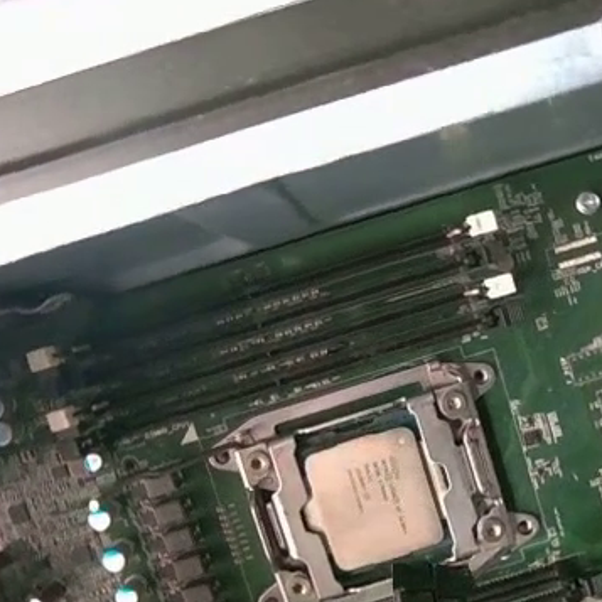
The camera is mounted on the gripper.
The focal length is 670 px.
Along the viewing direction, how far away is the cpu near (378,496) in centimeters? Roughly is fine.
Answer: Around 23 cm.
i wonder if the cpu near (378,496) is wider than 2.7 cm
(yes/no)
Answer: Yes
